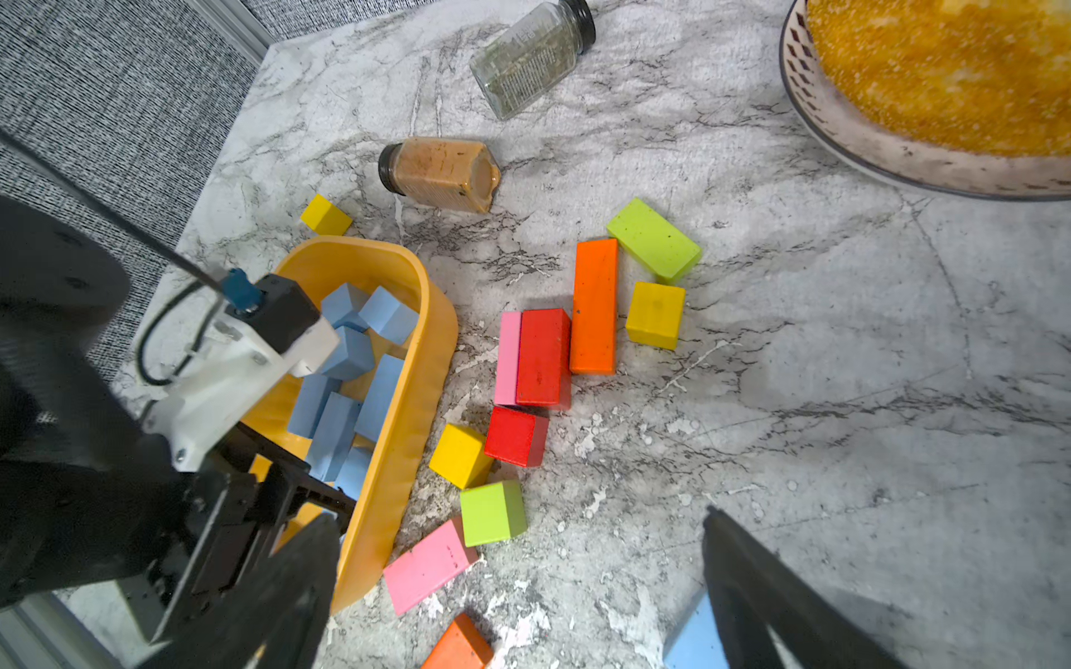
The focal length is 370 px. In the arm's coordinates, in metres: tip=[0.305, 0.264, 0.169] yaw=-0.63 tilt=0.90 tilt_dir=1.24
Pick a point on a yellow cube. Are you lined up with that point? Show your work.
Yellow cube: at (656, 310)
Going straight down, the gripper lands at: (612, 508)
Error right in the image ≈ 0.040 m
Error up in the image ≈ 0.106 m
Image right, in the arm's axes = (cos(yaw), sin(yaw)) = (cos(-0.63), sin(-0.63)) = (0.808, -0.589)
Image up, in the arm's axes = (-sin(yaw), cos(yaw)) = (0.589, 0.808)
Move = error right × image right + error up × image up = 0.040 × (0.808, -0.589) + 0.106 × (0.589, 0.808) = (0.095, 0.062) m
Target = tip + move = (0.305, 0.264) + (0.095, 0.062) = (0.400, 0.326) m
Length of the move = √(0.095² + 0.062²) = 0.113 m
Lined up (within 0.02 m)? 0.113 ≥ 0.02, so no
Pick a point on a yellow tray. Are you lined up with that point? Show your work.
Yellow tray: at (325, 263)
Going straight down, the gripper lands at: (612, 508)
Error right in the image ≈ -0.219 m
Error up in the image ≈ 0.175 m
Image right, in the arm's axes = (cos(yaw), sin(yaw)) = (cos(-0.63), sin(-0.63)) = (0.808, -0.589)
Image up, in the arm's axes = (-sin(yaw), cos(yaw)) = (0.589, 0.808)
Move = error right × image right + error up × image up = -0.219 × (0.808, -0.589) + 0.175 × (0.589, 0.808) = (-0.074, 0.270) m
Target = tip + move = (0.305, 0.264) + (-0.074, 0.270) = (0.231, 0.534) m
Length of the move = √((-0.074)² + 0.270²) = 0.280 m
Lined up (within 0.02 m)? 0.280 ≥ 0.02, so no
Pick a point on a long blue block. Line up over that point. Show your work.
Long blue block: at (318, 386)
Going straight down, the gripper lands at: (612, 508)
Error right in the image ≈ -0.243 m
Error up in the image ≈ 0.085 m
Image right, in the arm's axes = (cos(yaw), sin(yaw)) = (cos(-0.63), sin(-0.63)) = (0.808, -0.589)
Image up, in the arm's axes = (-sin(yaw), cos(yaw)) = (0.589, 0.808)
Move = error right × image right + error up × image up = -0.243 × (0.808, -0.589) + 0.085 × (0.589, 0.808) = (-0.146, 0.212) m
Target = tip + move = (0.305, 0.264) + (-0.146, 0.212) = (0.159, 0.476) m
Length of the move = √((-0.146)² + 0.212²) = 0.257 m
Lined up before the move (within 0.02 m)? 0.257 ≥ 0.02, so no
